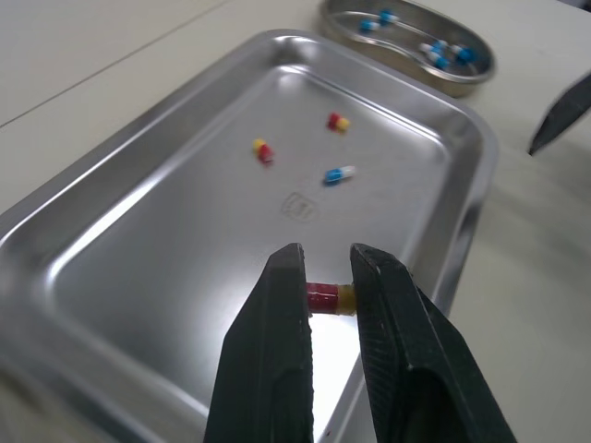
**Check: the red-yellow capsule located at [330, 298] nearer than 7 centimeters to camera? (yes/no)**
No.

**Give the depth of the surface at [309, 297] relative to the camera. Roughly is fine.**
9 centimeters.

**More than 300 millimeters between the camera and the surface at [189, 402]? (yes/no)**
No.

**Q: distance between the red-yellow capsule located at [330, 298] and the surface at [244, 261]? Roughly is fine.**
12 centimeters.

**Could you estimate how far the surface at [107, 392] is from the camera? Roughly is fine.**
14 centimeters.

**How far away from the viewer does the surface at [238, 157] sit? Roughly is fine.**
25 centimeters.

